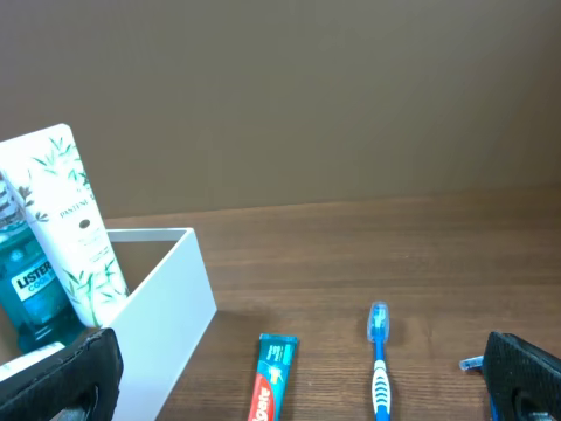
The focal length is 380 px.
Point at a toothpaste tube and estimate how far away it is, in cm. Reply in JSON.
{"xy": [277, 345], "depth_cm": 33.6}
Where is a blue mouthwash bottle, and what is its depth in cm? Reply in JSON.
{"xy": [7, 259], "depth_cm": 31.5}
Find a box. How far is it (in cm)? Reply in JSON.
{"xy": [164, 319], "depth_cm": 30.8}
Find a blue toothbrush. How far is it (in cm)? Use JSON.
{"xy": [379, 310], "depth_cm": 34.4}
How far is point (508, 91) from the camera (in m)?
0.53
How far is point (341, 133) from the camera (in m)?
0.58
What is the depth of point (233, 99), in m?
0.56
